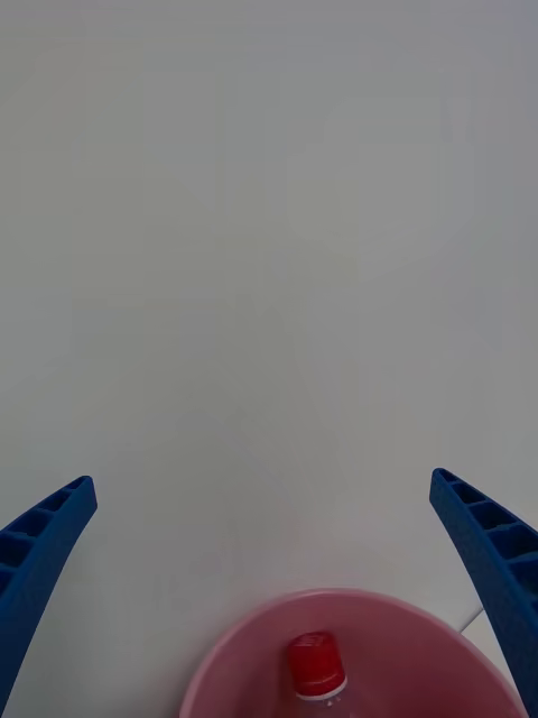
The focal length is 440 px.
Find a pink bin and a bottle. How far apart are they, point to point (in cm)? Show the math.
Pink bin: pixel (395, 659), depth: about 26.5 cm
Bottle: pixel (319, 681), depth: about 25.5 cm
Offset in the image plane: about 4.7 cm
Depth offset = 26.5 - 25.5 = 1.0 cm
Distance = sqrt(offset in the image plane^2 + depth offset^2) = sqrt(4.7^2 + 1.0^2) = 4.8 cm
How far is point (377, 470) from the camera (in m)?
0.306
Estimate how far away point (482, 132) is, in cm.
31.8
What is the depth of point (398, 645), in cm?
26.3
